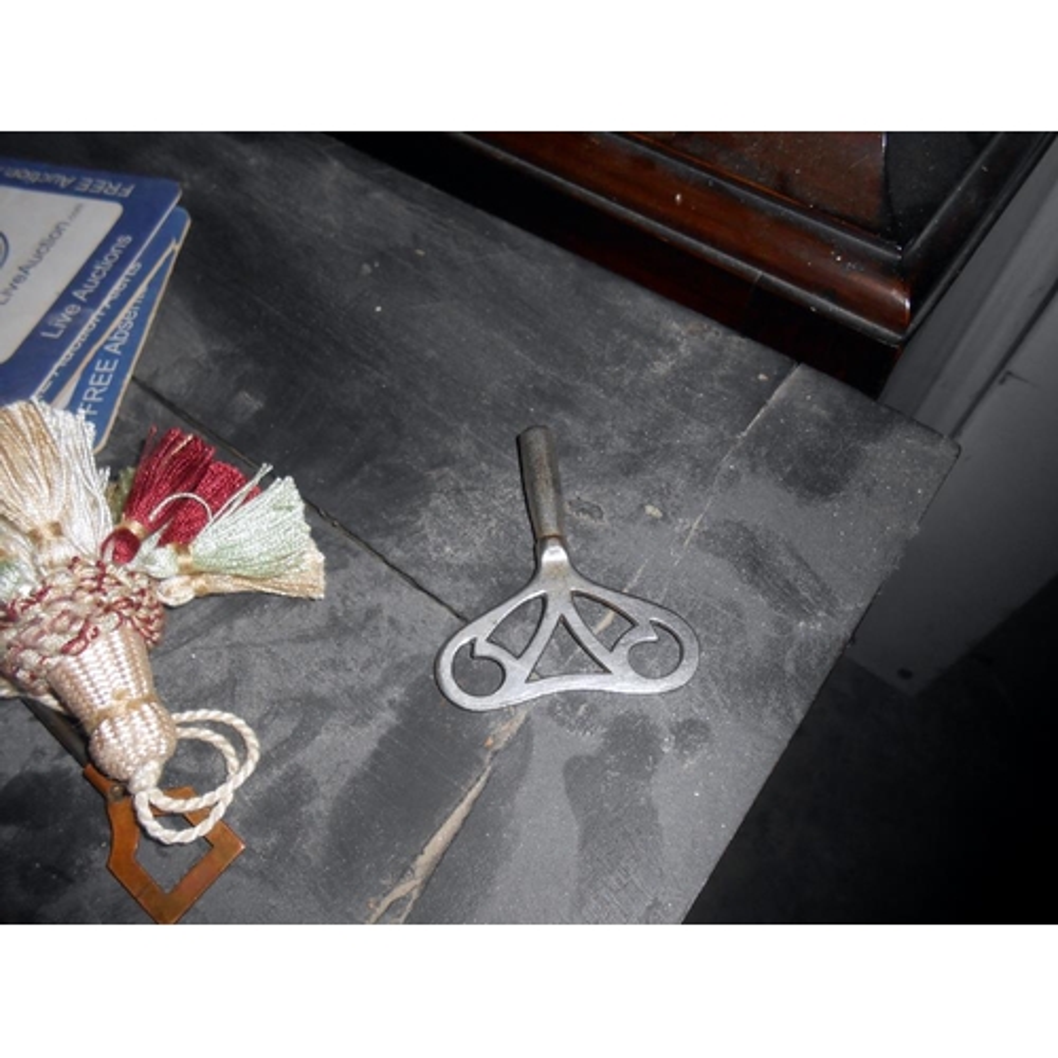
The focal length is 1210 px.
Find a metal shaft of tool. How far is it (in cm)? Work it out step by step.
Pixel: (542, 481)
Edges: (534, 426), (551, 536)
Span in pixels = √((551 - 534)² + (536 - 426)²) = 111 px
Real span ≈ 3.0 cm
Distance = focal length · real span / span in pixels = 1210 · 3.0 / 111 = 32.7 cm
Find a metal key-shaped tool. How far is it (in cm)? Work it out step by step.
Pixel: (561, 612)
Edges: (519, 436), (582, 688)
Span in pixels = √((582 - 519)² + (688 - 436)²) = 260 px
Real span ≈ 6.8 cm
Distance = focal length · real span / span in pixels = 1210 · 6.8 / 260 = 31.6 cm
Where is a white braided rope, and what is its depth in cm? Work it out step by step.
Pixel: (204, 798)
Edges: (159, 841), (240, 720)
Span in pixels = √((240 - 159)² + (841 - 720)²) = 146 px
Real span ≈ 3.4 cm
Distance = focal length · real span / span in pixels = 1210 · 3.4 / 146 = 28.2 cm
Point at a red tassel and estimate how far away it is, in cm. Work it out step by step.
Pixel: (157, 487)
Edges: (113, 559), (193, 434)
Span in pixels = √((193 - 113)² + (559 - 434)²) = 148 px
Real span ≈ 3.8 cm
Distance = focal length · real span / span in pixels = 1210 · 3.8 / 148 = 31.1 cm
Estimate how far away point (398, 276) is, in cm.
38.8
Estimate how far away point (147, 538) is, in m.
0.306
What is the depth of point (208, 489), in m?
0.312
